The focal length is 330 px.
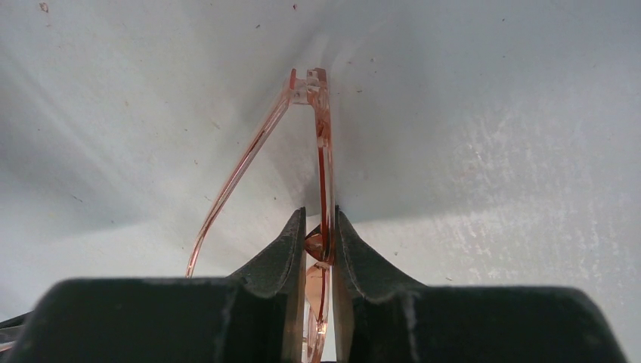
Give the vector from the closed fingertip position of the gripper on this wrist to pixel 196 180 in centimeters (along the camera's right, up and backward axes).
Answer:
(-6.3, 1.7, -1.5)

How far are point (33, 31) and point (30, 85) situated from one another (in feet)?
0.106

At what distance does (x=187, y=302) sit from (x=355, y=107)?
0.100 metres

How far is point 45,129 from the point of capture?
0.177m

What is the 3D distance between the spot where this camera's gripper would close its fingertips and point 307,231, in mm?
15

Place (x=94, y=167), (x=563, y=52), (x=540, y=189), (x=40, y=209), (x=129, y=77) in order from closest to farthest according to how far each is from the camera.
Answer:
(x=563, y=52)
(x=540, y=189)
(x=129, y=77)
(x=94, y=167)
(x=40, y=209)

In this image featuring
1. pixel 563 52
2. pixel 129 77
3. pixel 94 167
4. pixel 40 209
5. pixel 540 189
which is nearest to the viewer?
pixel 563 52

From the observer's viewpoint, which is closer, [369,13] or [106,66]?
[369,13]

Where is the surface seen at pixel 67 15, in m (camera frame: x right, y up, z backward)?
(-0.106, 0.069, -0.134)

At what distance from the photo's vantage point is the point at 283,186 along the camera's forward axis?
0.150 metres

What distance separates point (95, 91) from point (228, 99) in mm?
71

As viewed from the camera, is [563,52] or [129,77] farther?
[129,77]

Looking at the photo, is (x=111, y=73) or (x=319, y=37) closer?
(x=319, y=37)

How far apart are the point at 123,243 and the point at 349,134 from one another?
0.181 m

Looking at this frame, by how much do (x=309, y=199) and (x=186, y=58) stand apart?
0.078 meters

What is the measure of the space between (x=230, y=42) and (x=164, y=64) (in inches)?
1.32

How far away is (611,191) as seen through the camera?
0.110 m

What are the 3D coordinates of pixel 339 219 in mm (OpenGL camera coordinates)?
(6, -15, -130)

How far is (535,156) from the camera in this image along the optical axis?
111 mm

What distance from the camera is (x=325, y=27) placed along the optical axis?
108 millimetres

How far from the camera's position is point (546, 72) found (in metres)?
0.097

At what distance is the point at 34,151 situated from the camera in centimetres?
19.1

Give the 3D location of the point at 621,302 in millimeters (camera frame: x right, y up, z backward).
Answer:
(122, -50, -132)

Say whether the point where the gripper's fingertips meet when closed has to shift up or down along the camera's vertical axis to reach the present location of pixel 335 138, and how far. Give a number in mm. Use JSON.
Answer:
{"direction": "up", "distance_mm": 34}

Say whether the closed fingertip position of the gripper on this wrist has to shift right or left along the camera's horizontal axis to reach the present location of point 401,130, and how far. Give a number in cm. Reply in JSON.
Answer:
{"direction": "right", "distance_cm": 3.0}

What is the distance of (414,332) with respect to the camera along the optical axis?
32 millimetres

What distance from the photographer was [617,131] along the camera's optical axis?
0.327ft
